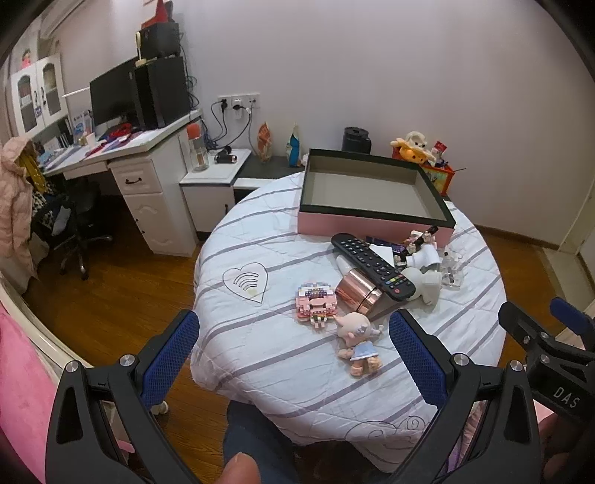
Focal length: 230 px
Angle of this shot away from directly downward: 45 degrees
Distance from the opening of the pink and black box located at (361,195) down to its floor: 5.3 centimetres
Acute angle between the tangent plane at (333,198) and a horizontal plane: 1 degree
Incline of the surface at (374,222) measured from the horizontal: 84 degrees
